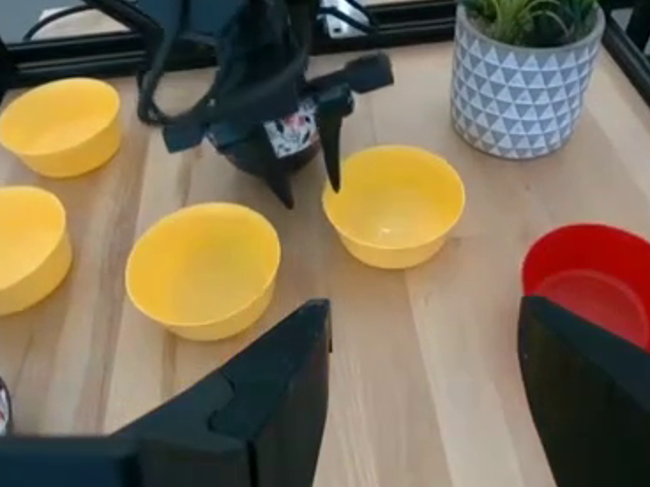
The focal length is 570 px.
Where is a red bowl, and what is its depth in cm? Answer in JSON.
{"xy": [596, 269], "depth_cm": 46.5}
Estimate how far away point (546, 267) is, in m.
0.457
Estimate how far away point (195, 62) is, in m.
0.690
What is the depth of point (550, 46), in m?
0.484
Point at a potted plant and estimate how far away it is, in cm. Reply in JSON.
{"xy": [529, 13], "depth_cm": 47.8}
